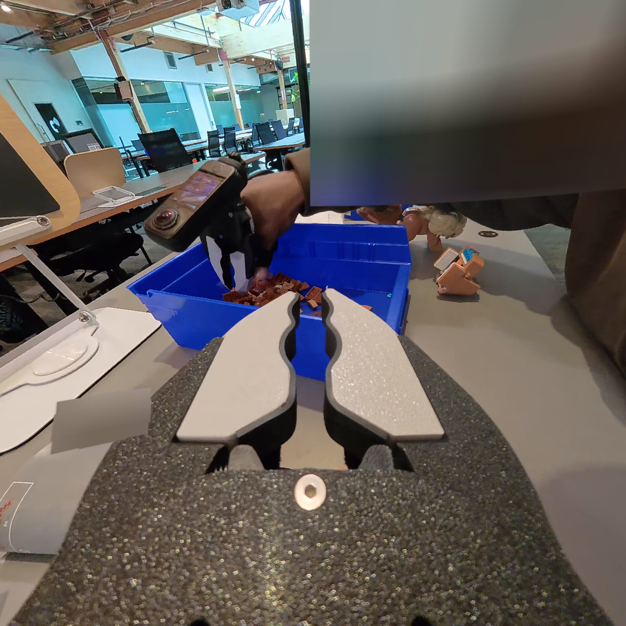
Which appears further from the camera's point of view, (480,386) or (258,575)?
(480,386)

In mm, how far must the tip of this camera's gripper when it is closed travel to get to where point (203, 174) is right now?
225

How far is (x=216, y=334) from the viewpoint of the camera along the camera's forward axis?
0.301 m

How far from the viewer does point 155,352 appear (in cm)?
35.8

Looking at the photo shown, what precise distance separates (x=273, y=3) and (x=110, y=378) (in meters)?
7.427

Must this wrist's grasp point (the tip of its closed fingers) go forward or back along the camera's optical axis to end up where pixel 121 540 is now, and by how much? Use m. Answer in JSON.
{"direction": "back", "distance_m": 0.100}

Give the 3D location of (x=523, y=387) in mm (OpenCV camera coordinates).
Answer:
(206, 73, 256)

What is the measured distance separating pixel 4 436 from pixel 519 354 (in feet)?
1.816

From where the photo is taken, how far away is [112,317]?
43.5 centimetres

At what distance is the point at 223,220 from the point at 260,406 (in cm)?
29.6

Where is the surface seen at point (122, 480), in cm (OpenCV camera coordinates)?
(-4.0, 3.5, 5.5)

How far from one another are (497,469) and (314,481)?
4.0cm

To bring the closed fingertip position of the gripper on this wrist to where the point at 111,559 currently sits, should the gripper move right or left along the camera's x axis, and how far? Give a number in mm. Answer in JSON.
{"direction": "left", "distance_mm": 31}

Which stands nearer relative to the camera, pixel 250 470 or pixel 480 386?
pixel 250 470

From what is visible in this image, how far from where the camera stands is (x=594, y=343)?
0.943ft

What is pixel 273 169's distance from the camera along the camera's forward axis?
14.355ft

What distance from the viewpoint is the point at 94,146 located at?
79.89 inches

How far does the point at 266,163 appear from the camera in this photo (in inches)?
175.15

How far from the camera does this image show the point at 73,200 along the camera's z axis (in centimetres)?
39.0

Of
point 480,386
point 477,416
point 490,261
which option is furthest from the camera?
point 490,261

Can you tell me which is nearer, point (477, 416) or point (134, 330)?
point (477, 416)

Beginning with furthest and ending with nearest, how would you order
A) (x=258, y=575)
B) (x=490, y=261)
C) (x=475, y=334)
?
(x=490, y=261) > (x=475, y=334) > (x=258, y=575)

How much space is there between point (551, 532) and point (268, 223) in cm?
34.2

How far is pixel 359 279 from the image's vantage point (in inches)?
16.14

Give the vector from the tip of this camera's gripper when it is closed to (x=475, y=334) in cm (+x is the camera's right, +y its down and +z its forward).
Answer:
(19.7, 3.5, 17.4)

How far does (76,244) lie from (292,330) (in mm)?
1849

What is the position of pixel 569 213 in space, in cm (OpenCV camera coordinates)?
(30.0, -11.7, 30.7)
